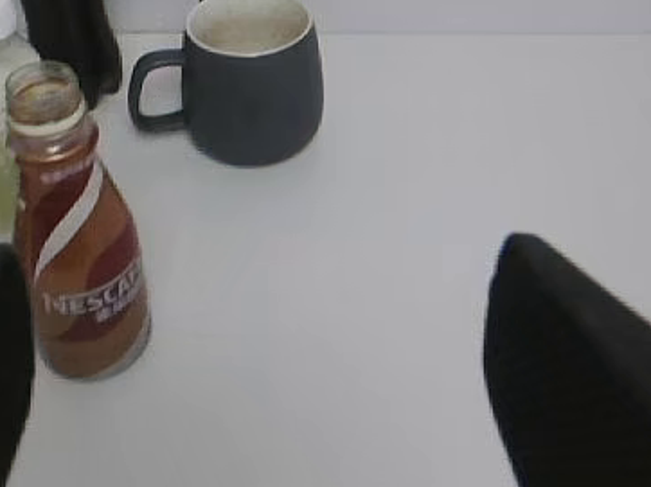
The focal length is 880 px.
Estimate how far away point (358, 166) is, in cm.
53.2
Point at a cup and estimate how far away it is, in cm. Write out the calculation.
Location: (247, 58)
Edges: (132, 77), (321, 77)
Span in pixels = 321 - 132 = 189 px
True span ≈ 11.1 cm
Depth = focal length × true span / span in pixels = 880 × 11.1 / 189 = 51.7 cm
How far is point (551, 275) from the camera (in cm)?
10.4
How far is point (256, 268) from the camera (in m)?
0.469
